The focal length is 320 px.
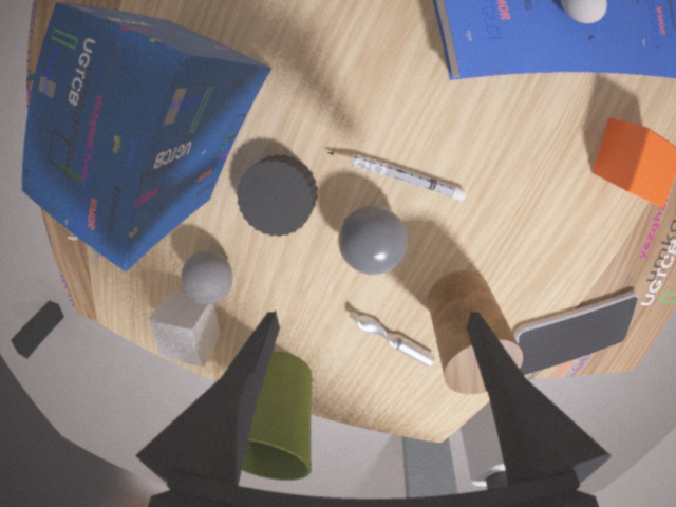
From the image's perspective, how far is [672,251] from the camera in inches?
7.60

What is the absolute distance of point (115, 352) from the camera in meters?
1.76

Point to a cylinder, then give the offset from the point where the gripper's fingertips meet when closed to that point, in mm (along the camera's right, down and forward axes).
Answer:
[452, 322], offset (56, 15, 55)

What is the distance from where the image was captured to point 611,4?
0.10m

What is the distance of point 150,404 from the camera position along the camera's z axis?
202.5 centimetres

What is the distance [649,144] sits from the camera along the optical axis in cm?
12.0

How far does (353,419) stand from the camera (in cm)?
32.8

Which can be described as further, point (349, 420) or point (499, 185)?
point (349, 420)

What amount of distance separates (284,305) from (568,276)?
23.8 cm

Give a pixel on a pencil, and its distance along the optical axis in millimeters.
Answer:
[401,174], 190 millimeters

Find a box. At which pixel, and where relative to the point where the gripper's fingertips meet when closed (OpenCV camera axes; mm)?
[130,125], offset (-94, -76, -35)

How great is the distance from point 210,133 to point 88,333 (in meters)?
2.38

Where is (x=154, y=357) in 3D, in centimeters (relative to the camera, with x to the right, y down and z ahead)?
(-115.2, 63.3, 171.1)

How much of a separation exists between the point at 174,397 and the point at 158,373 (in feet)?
0.83

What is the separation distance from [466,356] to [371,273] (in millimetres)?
74

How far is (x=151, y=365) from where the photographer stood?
176.2 centimetres

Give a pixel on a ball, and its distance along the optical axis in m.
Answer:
[372, 240], 0.176 m

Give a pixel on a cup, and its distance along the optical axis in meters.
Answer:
[282,421], 0.212 meters

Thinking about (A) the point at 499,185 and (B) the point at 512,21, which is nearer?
(B) the point at 512,21

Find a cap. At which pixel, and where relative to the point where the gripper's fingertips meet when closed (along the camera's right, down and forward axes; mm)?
(277,195), offset (-52, -63, 60)

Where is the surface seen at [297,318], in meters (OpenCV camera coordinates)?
(-0.034, 0.053, 0.261)

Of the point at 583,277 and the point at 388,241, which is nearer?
the point at 388,241

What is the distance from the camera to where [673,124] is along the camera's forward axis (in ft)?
0.46
